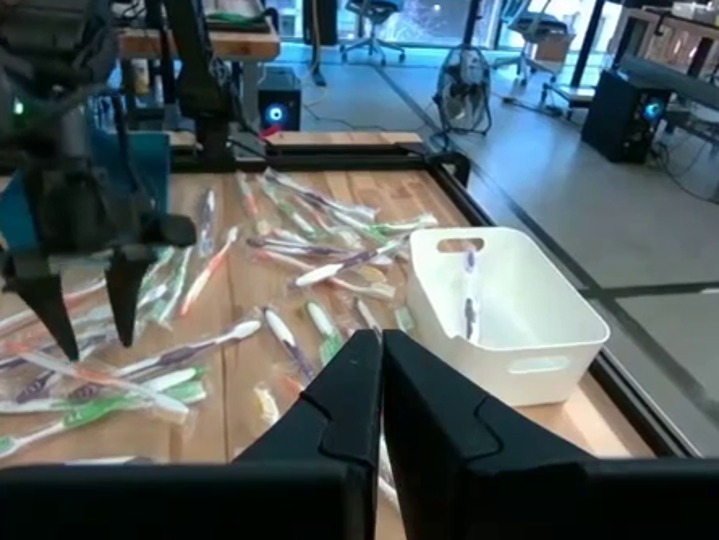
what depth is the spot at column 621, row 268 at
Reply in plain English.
From the viewpoint of this photo, the spot at column 621, row 268 is 7.6 ft away.

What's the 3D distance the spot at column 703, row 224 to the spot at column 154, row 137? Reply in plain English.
distance from the spot at column 703, row 224 to the spot at column 154, row 137 is roughly 9.4 ft

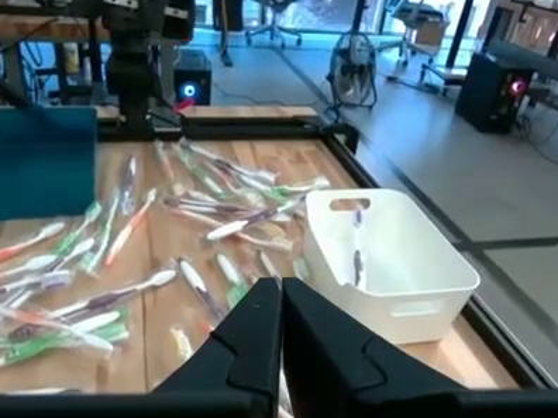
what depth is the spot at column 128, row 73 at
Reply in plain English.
From the viewpoint of this photo, the spot at column 128, row 73 is 2.5 ft away.

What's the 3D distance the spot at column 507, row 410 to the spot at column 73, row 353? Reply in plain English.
distance from the spot at column 507, row 410 to the spot at column 73, row 353 is roughly 1.5 ft

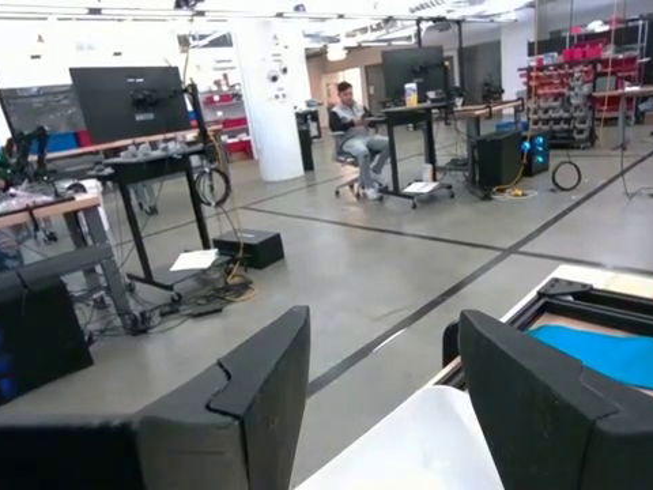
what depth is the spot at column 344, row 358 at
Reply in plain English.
From the viewpoint of this photo, the spot at column 344, row 358 is 6.6 ft away.

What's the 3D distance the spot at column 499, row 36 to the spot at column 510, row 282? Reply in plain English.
distance from the spot at column 499, row 36 to the spot at column 510, row 282 is roughly 12.1 ft

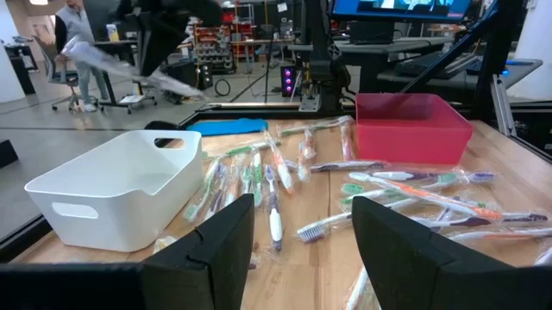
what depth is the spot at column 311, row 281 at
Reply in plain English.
From the viewpoint of this photo, the spot at column 311, row 281 is 0.9 ft away.

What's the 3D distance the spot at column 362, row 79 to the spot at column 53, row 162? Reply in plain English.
distance from the spot at column 362, row 79 to the spot at column 53, row 162 is roughly 8.1 ft

